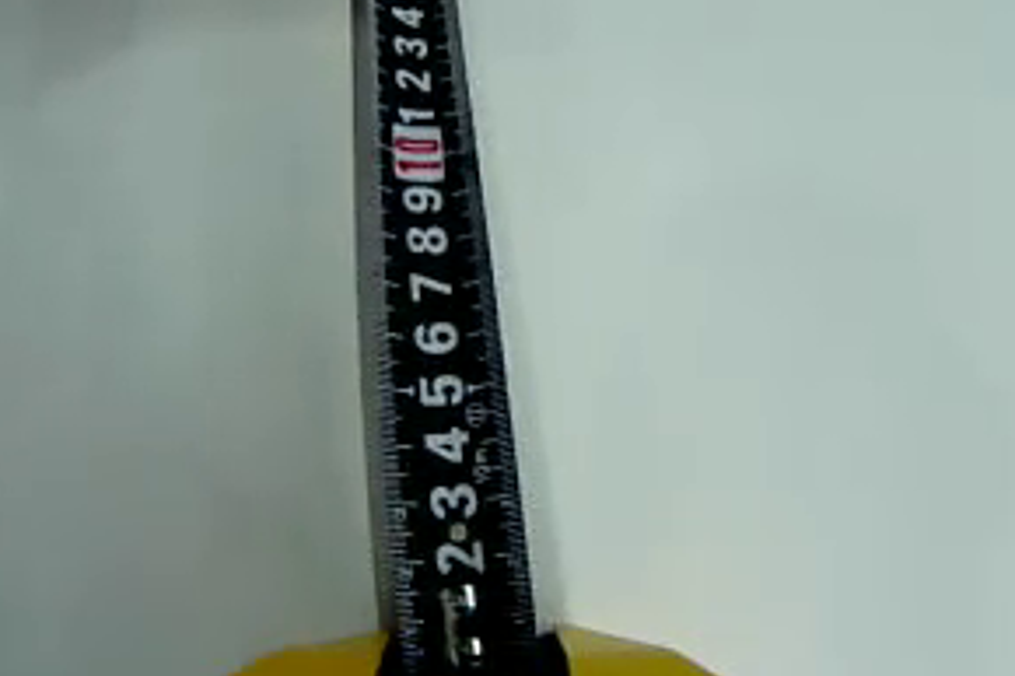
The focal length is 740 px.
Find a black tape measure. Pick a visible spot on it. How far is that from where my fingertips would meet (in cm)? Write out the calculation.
Where the fingertips would meet: pixel (470, 626), depth ~ 12.5 cm
Black tape measure: pixel (449, 502), depth ~ 12.4 cm
Ahead = object depth - fingertip depth = 12.4 - 12.5 = -0.1 cm
Right of the fingertips ~ -0.4 cm
Down from the fingertips ~ -2.5 cm
Straight-line distance = sqrt(ahead**2 + right**2 + down**2) = sqrt((-0.1)**2 + (-0.4)**2 + (-2.5)**2) = 2.5 cm
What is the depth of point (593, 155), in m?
0.17
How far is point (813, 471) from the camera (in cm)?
13.7
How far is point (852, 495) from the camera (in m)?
0.14
